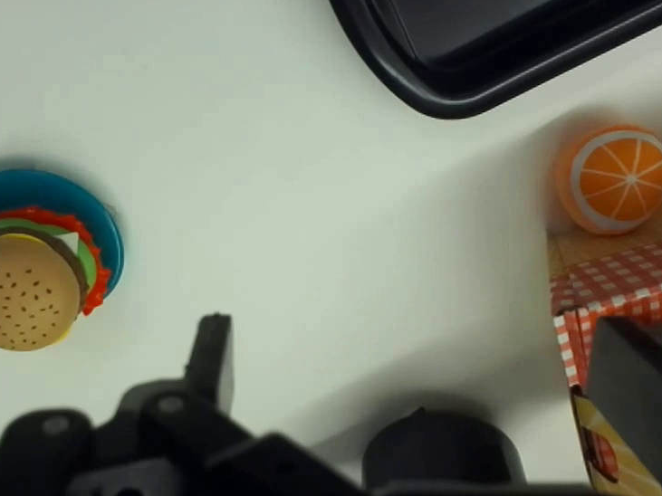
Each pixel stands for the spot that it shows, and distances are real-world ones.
The distance of point (x=133, y=229) from point (x=4, y=291) is about 8.5 cm.
Comparing point (x=4, y=291) and point (x=133, y=229), the more distant object is point (x=133, y=229).
The camera sees point (x=51, y=90) at a depth of 34.5 cm.
Of the two, point (x=225, y=91) and point (x=546, y=238), the one nearest the camera is point (x=225, y=91).
The depth at point (x=179, y=127) is 36.0 cm.
Point (x=643, y=62) is at a depth of 36.3 cm.
